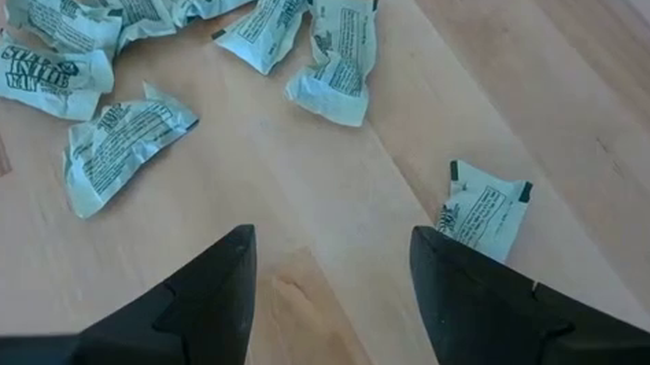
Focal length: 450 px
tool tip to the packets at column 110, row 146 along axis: 6.0 cm
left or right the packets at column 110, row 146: left
